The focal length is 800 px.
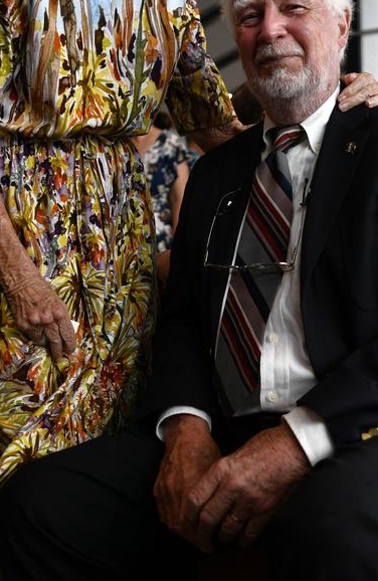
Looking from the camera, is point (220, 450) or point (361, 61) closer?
point (220, 450)

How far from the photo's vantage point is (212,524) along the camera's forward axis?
1.31 m

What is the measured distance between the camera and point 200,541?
134 cm

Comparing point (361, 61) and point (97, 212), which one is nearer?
point (97, 212)

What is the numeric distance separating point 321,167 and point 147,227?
0.41 metres

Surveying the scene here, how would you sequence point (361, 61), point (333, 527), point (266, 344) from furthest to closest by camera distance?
point (361, 61), point (266, 344), point (333, 527)

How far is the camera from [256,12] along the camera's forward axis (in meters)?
1.66

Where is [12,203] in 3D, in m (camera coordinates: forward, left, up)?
(1.50, 0.33, 0.16)

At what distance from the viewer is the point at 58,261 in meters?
1.54

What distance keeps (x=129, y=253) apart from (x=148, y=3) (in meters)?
0.52

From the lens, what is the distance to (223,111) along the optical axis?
6.06ft

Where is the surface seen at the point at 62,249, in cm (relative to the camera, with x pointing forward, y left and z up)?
(154, 24, 8)

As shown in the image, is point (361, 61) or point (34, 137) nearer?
point (34, 137)

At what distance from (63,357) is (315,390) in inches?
19.5

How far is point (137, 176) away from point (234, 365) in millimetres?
467

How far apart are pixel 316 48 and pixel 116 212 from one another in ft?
1.74

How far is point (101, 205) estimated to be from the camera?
160 cm

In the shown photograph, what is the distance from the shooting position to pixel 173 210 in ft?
9.69

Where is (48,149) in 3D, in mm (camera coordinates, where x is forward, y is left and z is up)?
(1560, 271, 274)

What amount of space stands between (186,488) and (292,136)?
725mm

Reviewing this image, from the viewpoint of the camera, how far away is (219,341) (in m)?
1.57

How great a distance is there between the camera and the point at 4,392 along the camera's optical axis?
1504 mm

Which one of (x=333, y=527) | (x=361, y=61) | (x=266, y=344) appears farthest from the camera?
(x=361, y=61)
